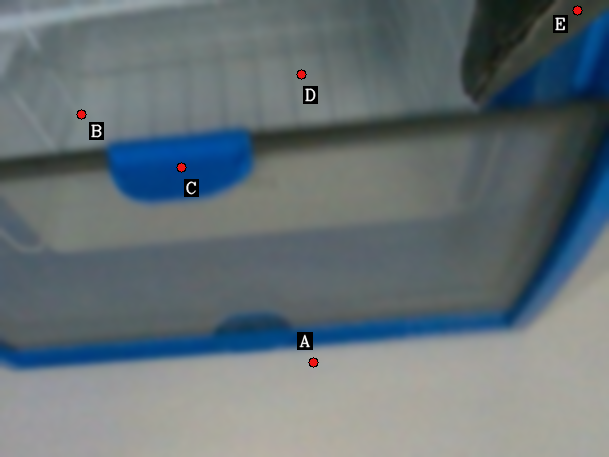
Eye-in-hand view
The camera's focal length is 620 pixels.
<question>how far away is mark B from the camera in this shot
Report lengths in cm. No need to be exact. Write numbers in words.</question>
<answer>Sixty-seven centimetres.</answer>
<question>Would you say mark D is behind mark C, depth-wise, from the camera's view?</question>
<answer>Yes.</answer>
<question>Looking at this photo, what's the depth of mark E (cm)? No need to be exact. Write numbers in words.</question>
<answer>Eight centimetres.</answer>
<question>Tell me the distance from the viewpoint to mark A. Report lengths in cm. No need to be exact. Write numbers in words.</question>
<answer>Sixty-two centimetres.</answer>
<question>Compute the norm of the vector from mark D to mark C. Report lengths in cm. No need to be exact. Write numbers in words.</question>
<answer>Thirty-eight centimetres.</answer>
